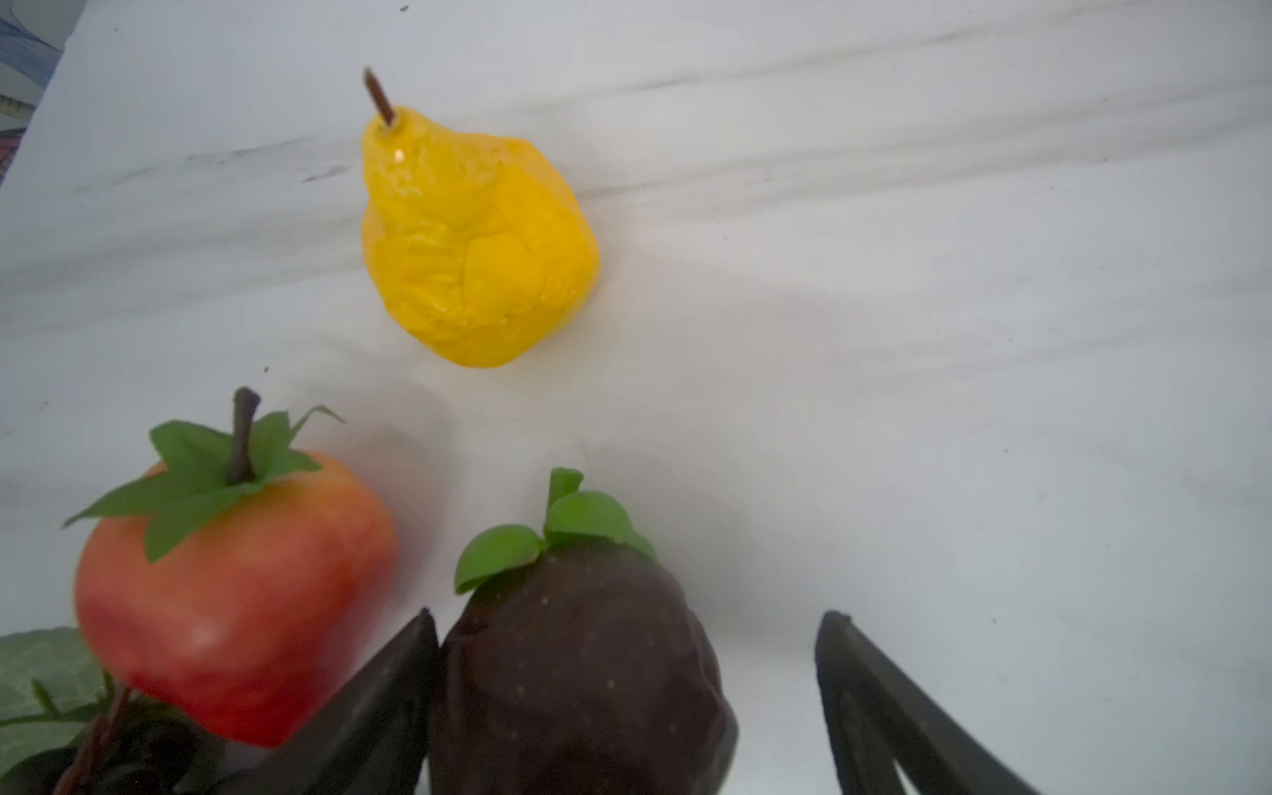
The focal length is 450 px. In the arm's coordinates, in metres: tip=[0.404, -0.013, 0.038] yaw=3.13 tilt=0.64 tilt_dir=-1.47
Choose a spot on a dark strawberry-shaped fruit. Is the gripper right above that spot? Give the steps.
Dark strawberry-shaped fruit: at (585, 674)
Where the gripper would land: (630, 639)
Gap right in the picture ≈ -0.005 m
Gap up in the picture ≈ 0.003 m
Picture right, in the arm's axes = (cos(yaw), sin(yaw)) = (cos(3.13), sin(3.13)) = (-1.000, 0.012)
Picture up, in the arm's axes = (-sin(yaw), cos(yaw)) = (-0.012, -1.000)
Move = gap right × picture right + gap up × picture up = -0.005 × (-1.000, 0.012) + 0.003 × (-0.012, -1.000) = (0.005, -0.003) m
Target = tip + move = (0.404, -0.013) + (0.005, -0.003) = (0.409, -0.016) m
Length of the move = √(0.005² + (-0.003)²) = 0.006 m
Lined up (within 0.02 m)? 0.006 < 0.02, so yes
